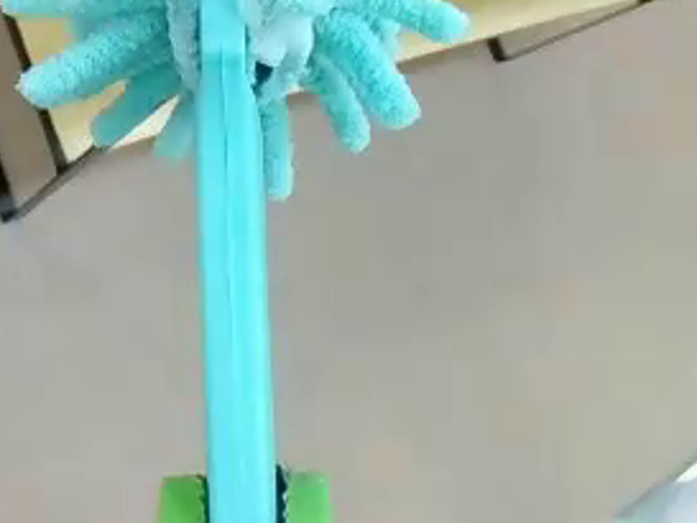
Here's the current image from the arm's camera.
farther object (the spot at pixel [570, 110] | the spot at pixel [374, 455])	the spot at pixel [570, 110]
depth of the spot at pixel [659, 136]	80.3 cm
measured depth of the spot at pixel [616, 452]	74.0 cm
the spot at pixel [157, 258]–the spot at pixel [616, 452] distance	41.9 cm
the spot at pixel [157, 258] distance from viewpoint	55.5 cm
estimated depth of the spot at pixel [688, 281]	80.4 cm
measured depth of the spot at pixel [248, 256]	12.7 cm
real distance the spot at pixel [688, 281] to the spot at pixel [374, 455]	36.2 cm
